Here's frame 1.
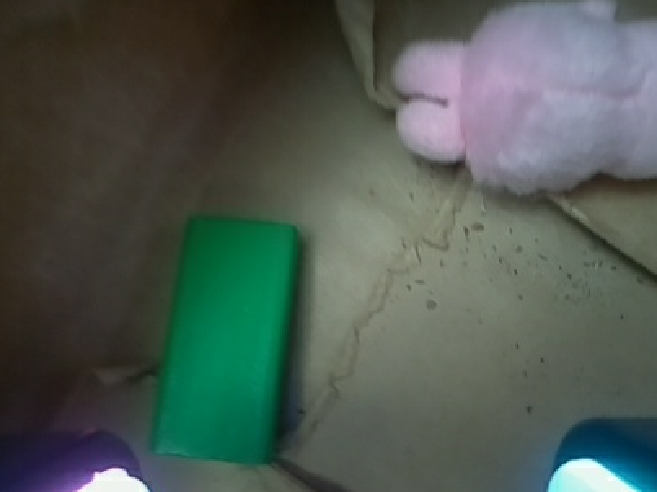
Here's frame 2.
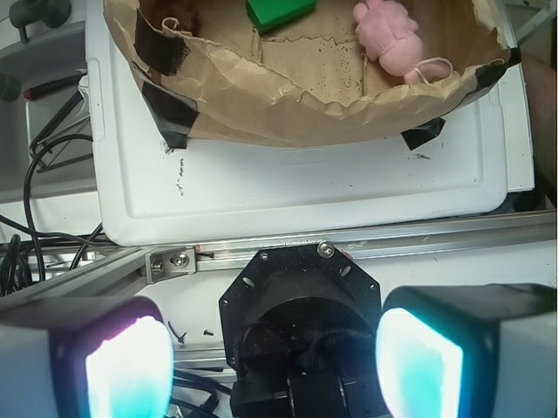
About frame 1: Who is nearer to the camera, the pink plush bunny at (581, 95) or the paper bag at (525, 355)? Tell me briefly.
It looks like the pink plush bunny is nearer.
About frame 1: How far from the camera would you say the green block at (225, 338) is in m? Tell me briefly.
0.140 m.
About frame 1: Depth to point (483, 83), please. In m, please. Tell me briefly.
That's 0.123 m.
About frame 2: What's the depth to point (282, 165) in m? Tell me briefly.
Somewhere near 0.277 m.
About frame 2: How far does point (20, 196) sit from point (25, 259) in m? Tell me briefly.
Just about 0.071 m.
